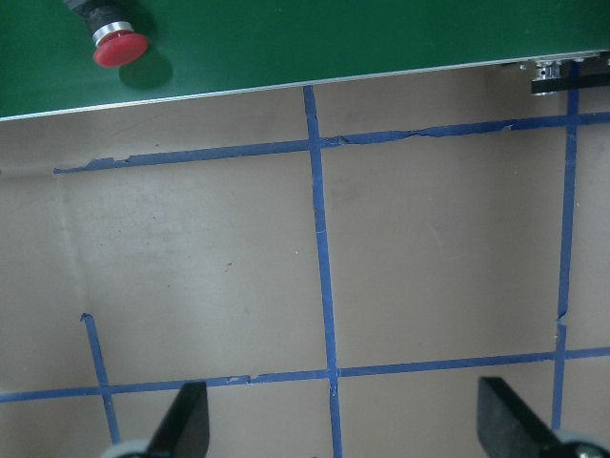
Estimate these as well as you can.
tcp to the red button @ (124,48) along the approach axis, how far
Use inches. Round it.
7 in
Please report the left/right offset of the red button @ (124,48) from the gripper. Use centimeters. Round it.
14 cm left
